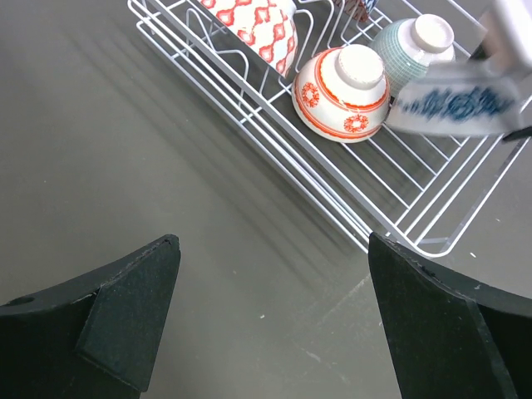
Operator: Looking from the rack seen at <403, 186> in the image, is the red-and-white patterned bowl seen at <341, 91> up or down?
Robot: up
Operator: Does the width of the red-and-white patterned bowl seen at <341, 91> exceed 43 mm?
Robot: yes
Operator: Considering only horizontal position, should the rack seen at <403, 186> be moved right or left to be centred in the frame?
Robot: left
